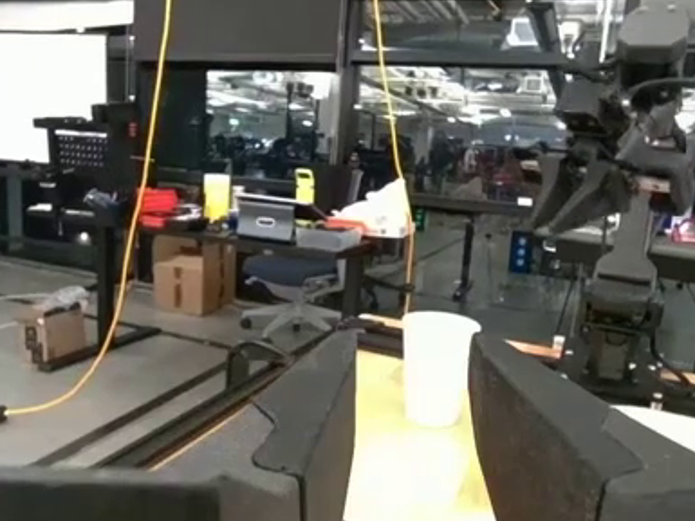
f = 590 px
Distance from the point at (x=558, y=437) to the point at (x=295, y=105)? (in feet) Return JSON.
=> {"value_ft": 12.3}
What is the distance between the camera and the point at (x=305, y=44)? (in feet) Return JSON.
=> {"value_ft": 10.9}
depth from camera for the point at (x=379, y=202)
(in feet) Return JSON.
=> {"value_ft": 8.3}
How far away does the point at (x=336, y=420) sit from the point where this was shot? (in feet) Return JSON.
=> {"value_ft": 0.3}
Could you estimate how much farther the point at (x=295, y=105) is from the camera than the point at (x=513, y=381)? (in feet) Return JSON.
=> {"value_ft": 11.8}
